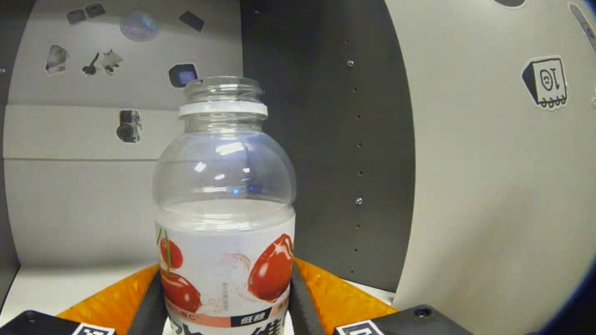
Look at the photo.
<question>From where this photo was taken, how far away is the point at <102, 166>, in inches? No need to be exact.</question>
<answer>10 in.</answer>
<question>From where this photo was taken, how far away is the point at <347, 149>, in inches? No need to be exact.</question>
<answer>11 in.</answer>
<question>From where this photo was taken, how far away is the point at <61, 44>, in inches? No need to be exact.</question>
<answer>8 in.</answer>
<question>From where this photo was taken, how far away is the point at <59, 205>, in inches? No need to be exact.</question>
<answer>9 in.</answer>
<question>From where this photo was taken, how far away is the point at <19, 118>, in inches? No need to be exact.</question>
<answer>7 in.</answer>
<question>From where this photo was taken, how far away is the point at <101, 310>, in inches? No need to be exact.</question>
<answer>3 in.</answer>
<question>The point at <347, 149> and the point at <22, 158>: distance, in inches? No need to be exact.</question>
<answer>15 in.</answer>
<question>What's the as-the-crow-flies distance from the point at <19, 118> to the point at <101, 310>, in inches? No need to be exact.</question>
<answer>12 in.</answer>
